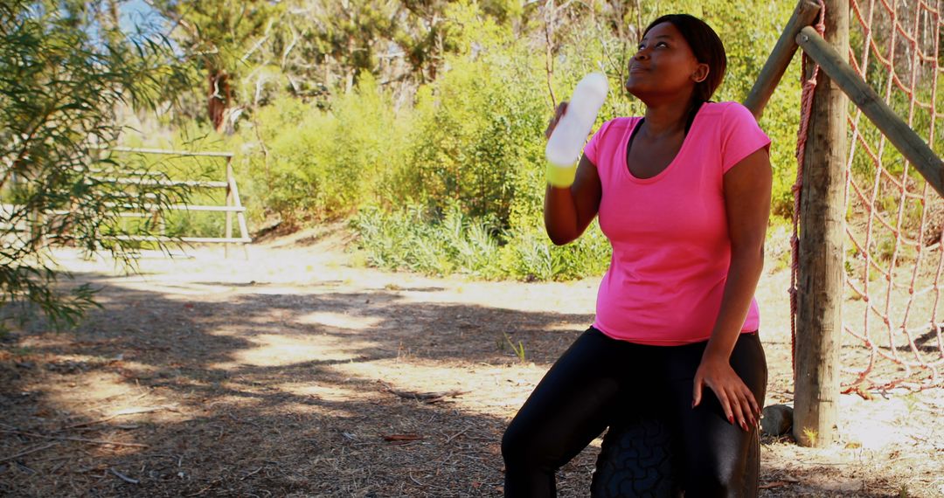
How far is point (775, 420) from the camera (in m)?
3.16
